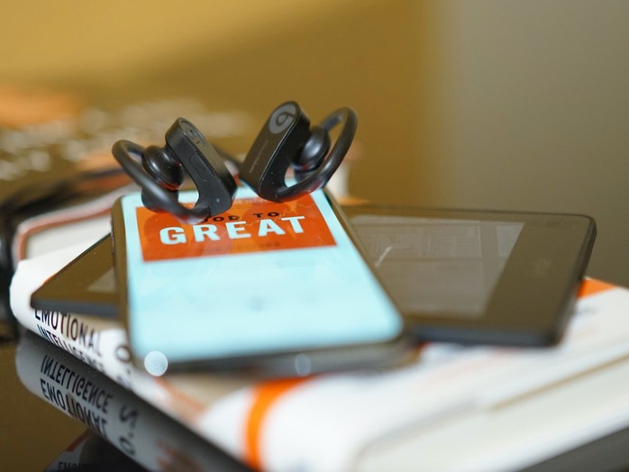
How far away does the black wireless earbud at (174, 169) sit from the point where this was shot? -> The camera is 19.4 inches from the black wireless earbud at (174, 169).
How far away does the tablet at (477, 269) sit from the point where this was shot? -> The camera is 17.2 inches from the tablet at (477, 269).
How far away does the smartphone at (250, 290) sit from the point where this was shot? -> The camera is 16.4 inches from the smartphone at (250, 290).
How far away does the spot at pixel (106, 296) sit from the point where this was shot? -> The camera is 17.4 inches from the spot at pixel (106, 296).
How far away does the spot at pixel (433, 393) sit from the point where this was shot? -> The camera is 14.7 inches from the spot at pixel (433, 393).
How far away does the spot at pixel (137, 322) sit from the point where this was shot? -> The camera is 16.1 inches from the spot at pixel (137, 322).
